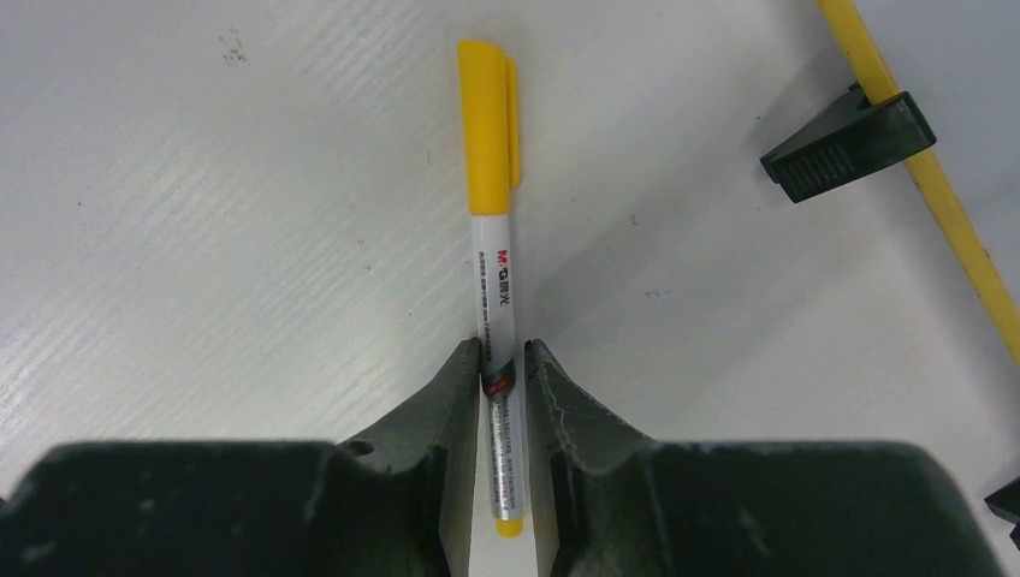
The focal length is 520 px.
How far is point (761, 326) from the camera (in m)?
0.157
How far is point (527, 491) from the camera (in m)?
0.164
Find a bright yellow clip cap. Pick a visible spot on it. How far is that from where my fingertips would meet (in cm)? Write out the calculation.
Where the fingertips would meet: at (501, 348), depth ≈ 15.0 cm
Bright yellow clip cap: at (486, 66), depth ≈ 12.4 cm
Forward = object depth - fingertip depth = 12.4 - 15.0 = -2.6 cm
Right of the fingertips ≈ -0.3 cm
Down from the fingertips ≈ -7.0 cm
Distance = sqrt(forward^2 + right^2 + down^2) = sqrt((-2.6)^2 + (-0.3)^2 + (-7.0)^2) = 7.5 cm
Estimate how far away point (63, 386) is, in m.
0.145
